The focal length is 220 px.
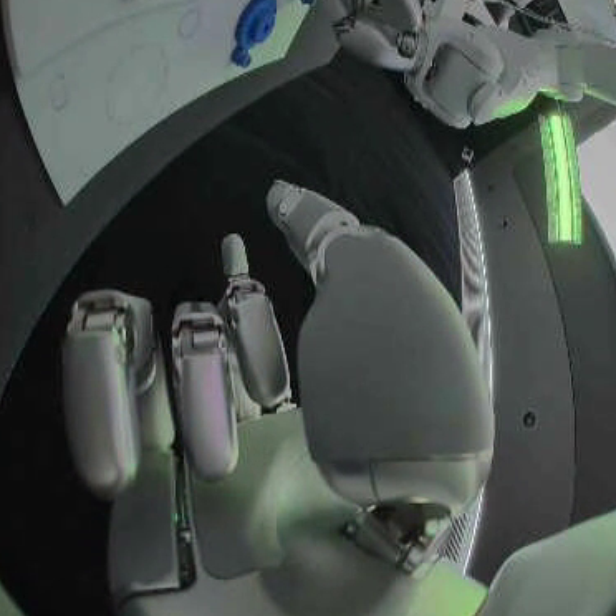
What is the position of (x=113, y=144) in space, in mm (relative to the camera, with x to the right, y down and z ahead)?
(-170, -110, 126)

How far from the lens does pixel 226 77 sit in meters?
0.208

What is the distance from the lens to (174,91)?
0.153 meters

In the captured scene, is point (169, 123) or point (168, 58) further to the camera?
point (169, 123)

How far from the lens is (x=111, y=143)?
123 mm

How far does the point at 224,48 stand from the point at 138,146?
0.129 meters

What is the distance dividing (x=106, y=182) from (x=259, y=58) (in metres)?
0.252

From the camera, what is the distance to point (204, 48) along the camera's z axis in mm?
141

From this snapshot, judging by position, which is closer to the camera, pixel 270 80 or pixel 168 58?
pixel 168 58

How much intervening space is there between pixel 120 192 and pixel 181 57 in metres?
0.141

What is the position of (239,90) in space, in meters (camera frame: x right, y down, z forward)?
(-0.109, -0.280, 0.278)

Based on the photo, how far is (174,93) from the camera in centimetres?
15.4

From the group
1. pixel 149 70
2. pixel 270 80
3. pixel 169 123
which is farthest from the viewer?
pixel 270 80

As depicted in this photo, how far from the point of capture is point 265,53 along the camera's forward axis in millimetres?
241

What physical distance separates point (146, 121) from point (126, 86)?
0.051 metres

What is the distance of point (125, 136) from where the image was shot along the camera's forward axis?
133mm

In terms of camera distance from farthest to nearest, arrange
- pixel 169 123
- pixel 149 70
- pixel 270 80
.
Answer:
pixel 270 80 > pixel 169 123 > pixel 149 70

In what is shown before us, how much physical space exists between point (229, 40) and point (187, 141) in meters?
0.137

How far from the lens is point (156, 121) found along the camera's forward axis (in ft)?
0.524

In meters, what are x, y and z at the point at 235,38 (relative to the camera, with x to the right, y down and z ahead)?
(-0.078, -0.236, 0.164)

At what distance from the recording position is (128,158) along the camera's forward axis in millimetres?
165

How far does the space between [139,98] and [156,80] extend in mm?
19
